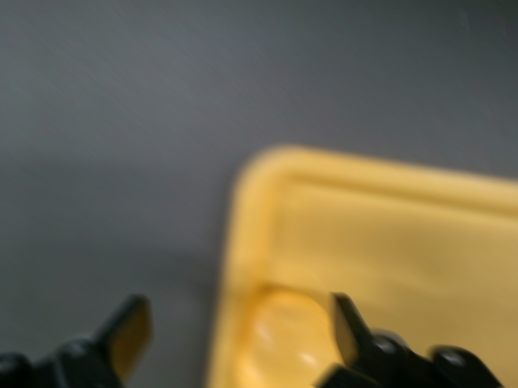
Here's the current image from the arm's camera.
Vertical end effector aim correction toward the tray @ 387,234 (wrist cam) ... up
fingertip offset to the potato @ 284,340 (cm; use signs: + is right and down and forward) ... (2.5, 3.3, 3.4)
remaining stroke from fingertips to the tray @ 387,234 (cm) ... 5.9
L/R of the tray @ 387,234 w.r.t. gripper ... right
